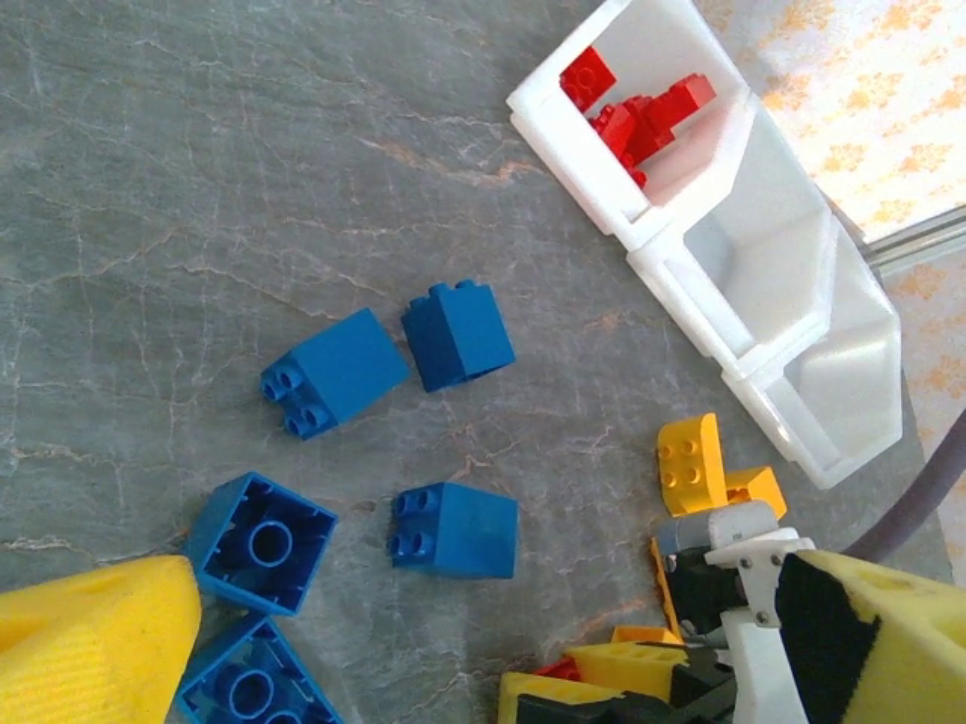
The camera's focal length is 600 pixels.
Question: How far away from the viewer does the white three-compartment tray at (732, 237) sit? Use m. Tell me briefly.
Answer: It's 0.518 metres away.

Question: gripper aperture needed for the blue brick at (455, 328)? Use m. Tell me briefly.
Answer: Probably around 0.043 metres.

Question: Kindly provide the distance between the blue brick at (455, 328) and the white three-compartment tray at (732, 237). Use m. Tell me briefly.
Answer: It's about 0.364 metres.

